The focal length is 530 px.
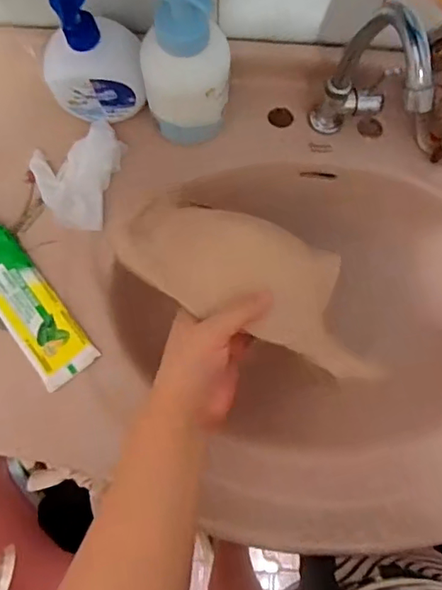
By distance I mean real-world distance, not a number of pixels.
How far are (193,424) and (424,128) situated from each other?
390 millimetres

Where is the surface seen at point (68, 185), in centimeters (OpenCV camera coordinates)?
(-15.2, -10.9, 51.4)

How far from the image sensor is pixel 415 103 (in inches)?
14.71

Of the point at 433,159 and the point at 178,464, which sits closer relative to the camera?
the point at 178,464

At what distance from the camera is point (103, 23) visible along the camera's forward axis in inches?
17.99

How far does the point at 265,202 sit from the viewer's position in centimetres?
57.0

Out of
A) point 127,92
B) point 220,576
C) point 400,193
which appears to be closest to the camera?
point 127,92

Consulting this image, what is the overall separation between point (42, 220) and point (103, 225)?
0.063 m

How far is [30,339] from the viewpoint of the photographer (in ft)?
1.658

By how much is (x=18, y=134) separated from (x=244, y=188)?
0.823 feet

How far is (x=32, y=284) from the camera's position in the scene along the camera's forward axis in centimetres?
51.1

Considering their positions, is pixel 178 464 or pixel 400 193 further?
pixel 400 193

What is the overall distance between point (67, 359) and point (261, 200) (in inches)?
10.14

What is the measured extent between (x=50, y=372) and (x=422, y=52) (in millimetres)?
410

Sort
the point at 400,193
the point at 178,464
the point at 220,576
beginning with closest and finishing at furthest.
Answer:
1. the point at 178,464
2. the point at 400,193
3. the point at 220,576

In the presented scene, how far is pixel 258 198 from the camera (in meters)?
0.568

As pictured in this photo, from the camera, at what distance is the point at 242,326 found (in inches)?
15.52

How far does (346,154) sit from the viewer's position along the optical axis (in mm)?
553

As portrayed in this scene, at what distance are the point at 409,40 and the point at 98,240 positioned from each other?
328 mm

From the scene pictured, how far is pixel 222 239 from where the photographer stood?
1.403 feet

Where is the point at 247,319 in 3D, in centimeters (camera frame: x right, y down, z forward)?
(1.9, 1.7, 39.6)

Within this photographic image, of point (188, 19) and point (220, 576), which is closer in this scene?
point (188, 19)

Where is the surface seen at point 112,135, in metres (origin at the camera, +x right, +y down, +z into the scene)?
(-0.113, -0.168, 0.537)
